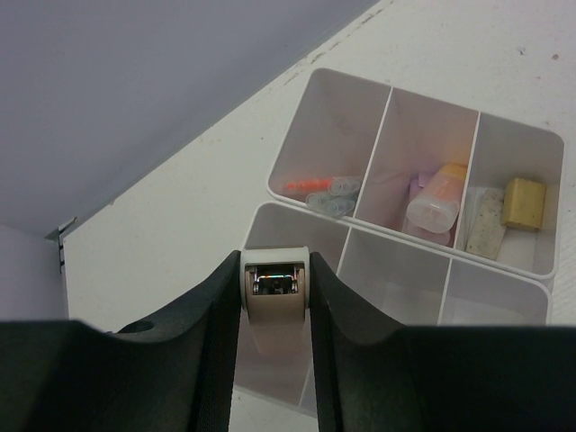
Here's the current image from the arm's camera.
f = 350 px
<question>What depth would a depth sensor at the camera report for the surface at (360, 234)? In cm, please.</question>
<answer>18.8 cm</answer>
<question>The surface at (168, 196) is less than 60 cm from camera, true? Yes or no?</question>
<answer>yes</answer>
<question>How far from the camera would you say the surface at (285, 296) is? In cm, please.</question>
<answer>13.0 cm</answer>
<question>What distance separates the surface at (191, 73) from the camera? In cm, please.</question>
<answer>42.6 cm</answer>
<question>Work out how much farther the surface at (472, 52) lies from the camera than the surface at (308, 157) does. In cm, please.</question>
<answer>11.4 cm</answer>
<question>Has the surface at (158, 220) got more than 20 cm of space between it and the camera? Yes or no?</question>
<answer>yes</answer>
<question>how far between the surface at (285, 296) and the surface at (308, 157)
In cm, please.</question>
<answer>11.6 cm</answer>
